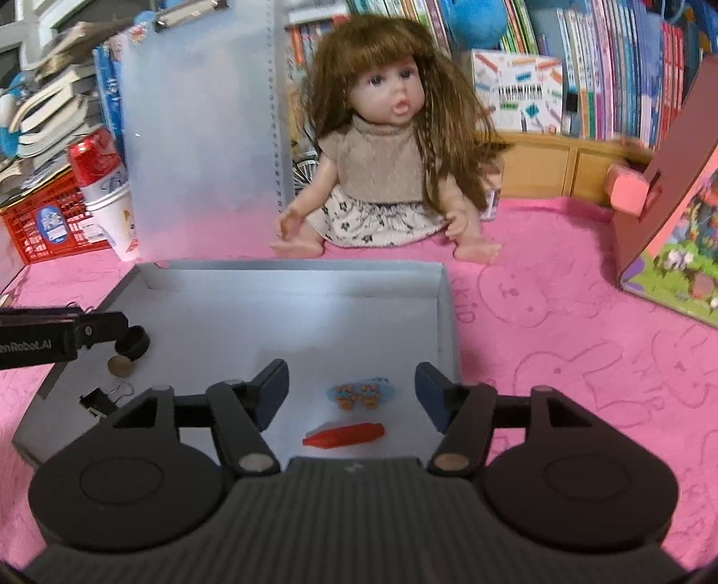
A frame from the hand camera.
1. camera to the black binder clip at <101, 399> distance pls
Looks like 169 millimeters.
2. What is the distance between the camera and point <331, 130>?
300 millimeters, roughly.
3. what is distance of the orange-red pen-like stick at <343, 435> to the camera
It's roughly 171 millimeters from the lens.
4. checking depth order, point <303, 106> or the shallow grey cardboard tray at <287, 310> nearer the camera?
Pretty sure it's the shallow grey cardboard tray at <287, 310>.
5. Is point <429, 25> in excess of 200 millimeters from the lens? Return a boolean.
True
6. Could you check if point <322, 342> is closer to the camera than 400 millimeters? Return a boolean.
True
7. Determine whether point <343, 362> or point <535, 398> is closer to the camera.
That would be point <535, 398>.
